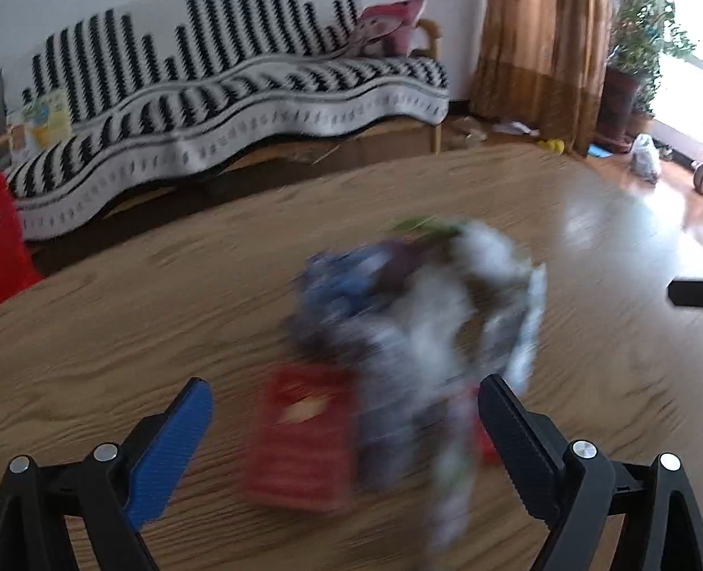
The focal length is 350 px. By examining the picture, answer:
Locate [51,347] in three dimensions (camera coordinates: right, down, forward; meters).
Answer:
(-0.286, 0.060, 0.236)

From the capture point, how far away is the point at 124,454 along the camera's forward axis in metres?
0.064

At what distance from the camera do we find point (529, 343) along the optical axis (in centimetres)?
21.6

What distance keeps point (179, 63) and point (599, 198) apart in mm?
1366

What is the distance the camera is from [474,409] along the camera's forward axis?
0.181 metres

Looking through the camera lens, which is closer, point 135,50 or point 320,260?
point 320,260

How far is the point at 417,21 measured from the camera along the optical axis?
971 millimetres

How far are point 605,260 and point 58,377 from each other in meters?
0.546

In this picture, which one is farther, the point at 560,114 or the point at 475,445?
the point at 560,114

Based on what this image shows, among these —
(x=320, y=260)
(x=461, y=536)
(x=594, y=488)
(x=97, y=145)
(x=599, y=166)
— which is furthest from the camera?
(x=599, y=166)

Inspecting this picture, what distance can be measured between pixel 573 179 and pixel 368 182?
322mm

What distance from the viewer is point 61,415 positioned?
18.9cm

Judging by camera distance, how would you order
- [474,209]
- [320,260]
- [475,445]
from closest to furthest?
[475,445], [320,260], [474,209]

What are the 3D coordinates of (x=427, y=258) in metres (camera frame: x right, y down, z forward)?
(0.046, -0.016, 0.208)

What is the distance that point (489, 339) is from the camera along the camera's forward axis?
22.8 centimetres

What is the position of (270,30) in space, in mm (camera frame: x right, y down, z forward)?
(-318, -1028, 1095)

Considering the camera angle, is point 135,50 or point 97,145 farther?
point 135,50

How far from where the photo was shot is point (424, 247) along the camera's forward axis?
0.698 ft

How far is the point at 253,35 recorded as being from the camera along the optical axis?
3.530 ft

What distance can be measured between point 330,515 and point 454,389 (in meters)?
0.101

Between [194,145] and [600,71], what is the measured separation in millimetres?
1997

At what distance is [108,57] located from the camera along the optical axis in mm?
852

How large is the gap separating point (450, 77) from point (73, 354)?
7.620 ft
